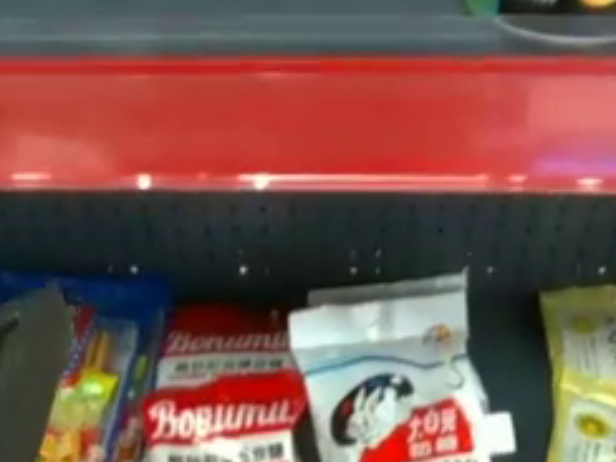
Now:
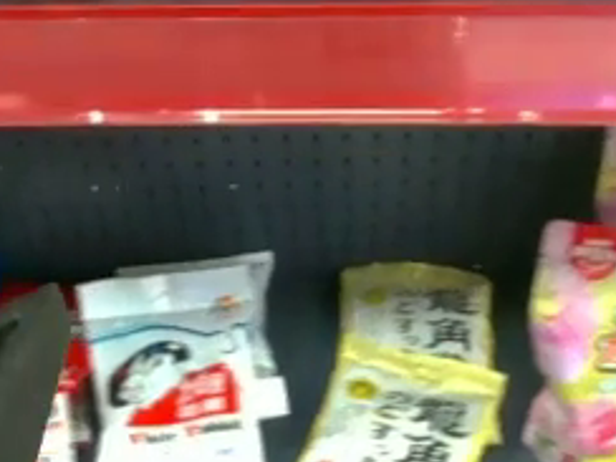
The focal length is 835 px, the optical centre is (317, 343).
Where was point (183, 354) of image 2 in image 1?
[405, 388]
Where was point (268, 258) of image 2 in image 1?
[463, 280]
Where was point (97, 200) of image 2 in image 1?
[293, 220]
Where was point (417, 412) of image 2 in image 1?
out of view
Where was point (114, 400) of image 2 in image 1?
[340, 437]
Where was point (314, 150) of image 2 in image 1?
hidden
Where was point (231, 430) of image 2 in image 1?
out of view
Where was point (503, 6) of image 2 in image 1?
out of view
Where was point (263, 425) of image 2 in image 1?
out of view
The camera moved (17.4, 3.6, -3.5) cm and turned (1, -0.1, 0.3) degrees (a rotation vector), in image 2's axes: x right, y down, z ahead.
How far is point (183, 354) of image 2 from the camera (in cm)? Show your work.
In image 1: (405, 388)
Lens distortion: small
Without the rotation = (405, 388) rotated by (-1, 0.1, -0.3) degrees = (407, 402)
Shift in x = 407 - 183 = 224 px
Pixels from centre = 407 - 317 = 90 px
Depth = (focal length × move right - pixels from centre × move ahead) / shift = (835 × 17.4 - 90 × (-3.5)) / 224 = (14529 - (-315)) / 224 = 14844 / 224 = 66.3 cm
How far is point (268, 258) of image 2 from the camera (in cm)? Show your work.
In image 1: (463, 280)
Lens distortion: small
Without the rotation = (463, 280) rotated by (-1, 0.1, -0.3) degrees = (464, 294)
Shift in x = 464 - 268 = 196 px
Pixels from centre = 464 - 317 = 147 px
Depth = (focal length × move right - pixels from centre × move ahead) / shift = (835 × 17.4 - 147 × (-3.5)) / 196 = (14529 - (-514.5)) / 196 = 15043.5 / 196 = 76.8 cm
